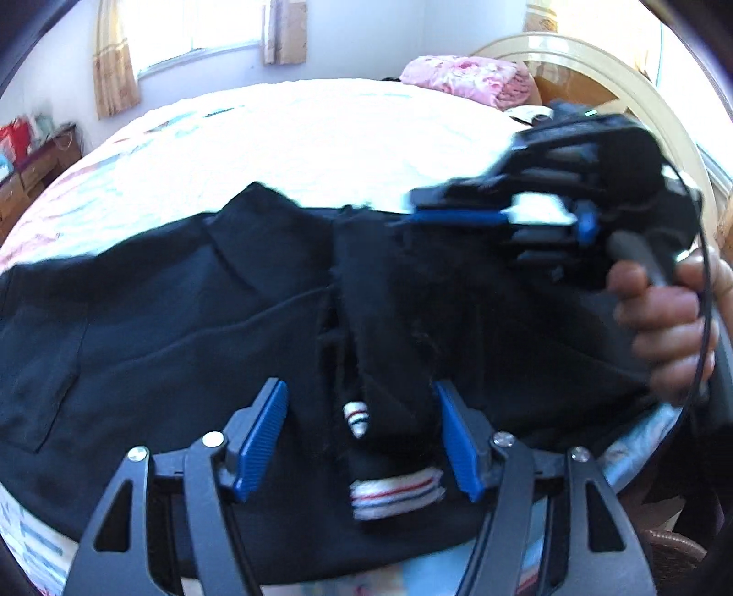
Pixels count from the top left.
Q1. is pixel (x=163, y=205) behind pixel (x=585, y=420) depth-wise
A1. yes

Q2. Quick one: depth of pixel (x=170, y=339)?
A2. 12.4 cm.

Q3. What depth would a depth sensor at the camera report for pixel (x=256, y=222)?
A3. It's about 16.7 cm away.

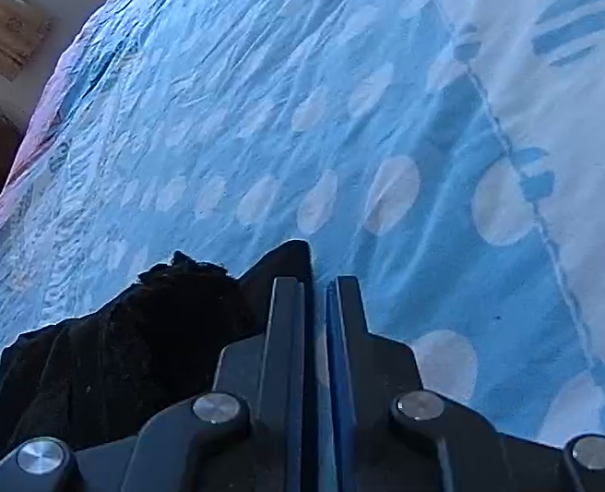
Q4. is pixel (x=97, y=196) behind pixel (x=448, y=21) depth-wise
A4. yes

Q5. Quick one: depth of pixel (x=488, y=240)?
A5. 16.3 cm.

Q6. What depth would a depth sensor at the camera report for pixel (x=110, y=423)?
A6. It's about 21.0 cm away.

